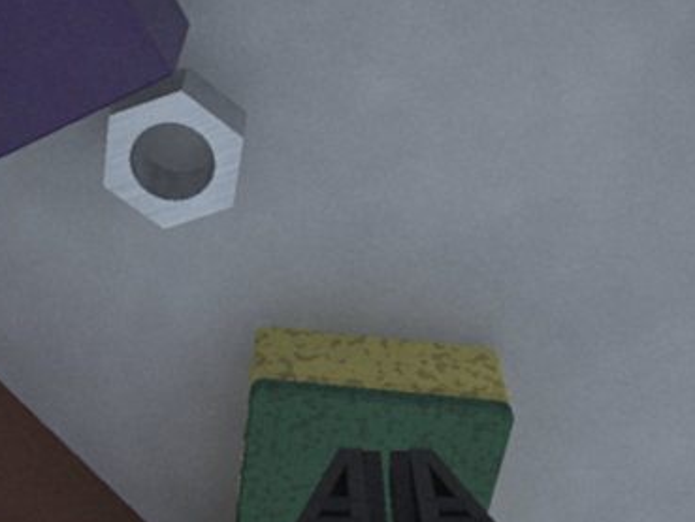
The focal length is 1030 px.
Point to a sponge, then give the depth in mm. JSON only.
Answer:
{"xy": [355, 409], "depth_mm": 269}

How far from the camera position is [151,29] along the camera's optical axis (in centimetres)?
21.6

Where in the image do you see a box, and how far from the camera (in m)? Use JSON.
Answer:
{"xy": [0, 12], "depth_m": 0.209}

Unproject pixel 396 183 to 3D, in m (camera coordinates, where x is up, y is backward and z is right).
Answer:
(0.020, -0.272, 0.013)

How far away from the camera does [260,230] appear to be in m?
0.278

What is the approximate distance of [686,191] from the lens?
0.276 m

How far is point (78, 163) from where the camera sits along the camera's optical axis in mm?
266

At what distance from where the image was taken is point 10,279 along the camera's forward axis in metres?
0.283

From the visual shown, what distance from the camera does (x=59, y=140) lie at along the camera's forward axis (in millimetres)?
263

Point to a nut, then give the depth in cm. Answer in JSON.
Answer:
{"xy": [159, 181], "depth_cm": 26.0}

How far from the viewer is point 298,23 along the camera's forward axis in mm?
250

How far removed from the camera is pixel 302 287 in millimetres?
287

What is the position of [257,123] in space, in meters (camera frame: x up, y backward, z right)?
(0.035, -0.263, -0.023)
